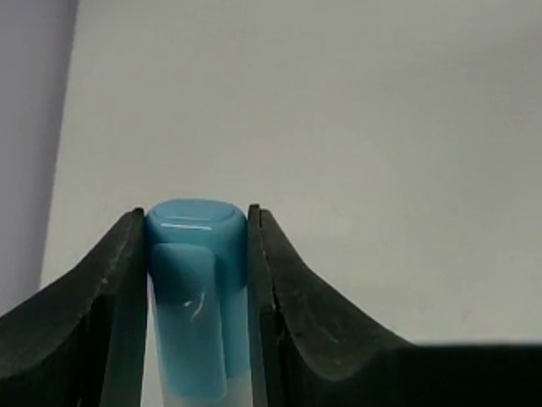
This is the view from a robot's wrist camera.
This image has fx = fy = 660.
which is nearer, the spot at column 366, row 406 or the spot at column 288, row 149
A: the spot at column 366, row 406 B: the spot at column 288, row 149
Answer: A
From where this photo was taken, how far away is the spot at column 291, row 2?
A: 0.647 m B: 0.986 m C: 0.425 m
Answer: C
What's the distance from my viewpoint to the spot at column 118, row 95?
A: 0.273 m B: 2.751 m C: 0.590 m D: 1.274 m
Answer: C
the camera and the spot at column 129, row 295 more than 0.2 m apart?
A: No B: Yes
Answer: A
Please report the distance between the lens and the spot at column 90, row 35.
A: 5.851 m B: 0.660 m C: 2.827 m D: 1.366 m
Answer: B
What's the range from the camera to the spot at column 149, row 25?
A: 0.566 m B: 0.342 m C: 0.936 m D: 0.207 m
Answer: A
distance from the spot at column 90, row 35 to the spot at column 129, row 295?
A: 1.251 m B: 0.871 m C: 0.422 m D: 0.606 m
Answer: D
